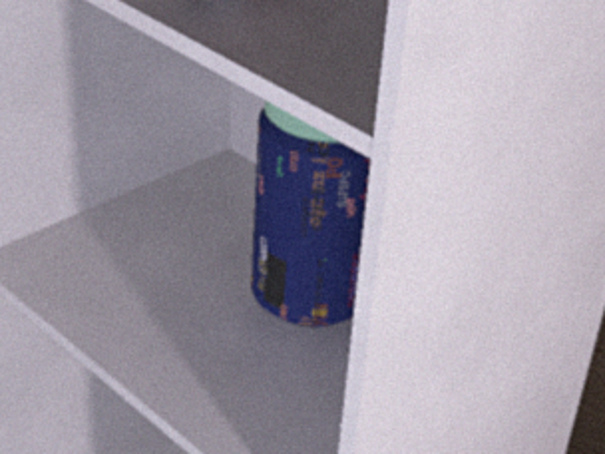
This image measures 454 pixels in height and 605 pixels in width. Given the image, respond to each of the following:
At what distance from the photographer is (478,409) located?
456mm

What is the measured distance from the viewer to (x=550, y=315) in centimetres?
46.7

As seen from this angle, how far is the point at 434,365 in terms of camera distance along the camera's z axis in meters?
0.407

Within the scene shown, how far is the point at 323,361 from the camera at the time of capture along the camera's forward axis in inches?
20.59

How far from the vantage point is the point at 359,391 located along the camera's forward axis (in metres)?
0.375

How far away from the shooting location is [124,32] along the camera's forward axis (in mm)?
575

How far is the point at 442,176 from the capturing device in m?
0.348
